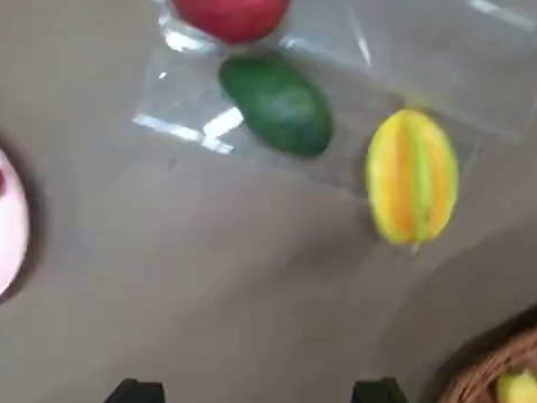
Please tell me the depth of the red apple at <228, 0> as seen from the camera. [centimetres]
Looking through the camera, the red apple at <228, 0> is about 22.6 centimetres away.
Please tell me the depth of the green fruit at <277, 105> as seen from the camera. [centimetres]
Looking through the camera, the green fruit at <277, 105> is about 31.4 centimetres away.
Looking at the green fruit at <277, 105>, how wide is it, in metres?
A grasp on the green fruit at <277, 105> requires a jaw opening of about 0.056 metres.
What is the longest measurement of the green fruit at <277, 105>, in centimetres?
The longest measurement of the green fruit at <277, 105> is around 10.0 centimetres.
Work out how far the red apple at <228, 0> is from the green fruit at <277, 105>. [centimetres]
A string stretched from the red apple at <228, 0> to the green fruit at <277, 105> would measure 9.4 centimetres.
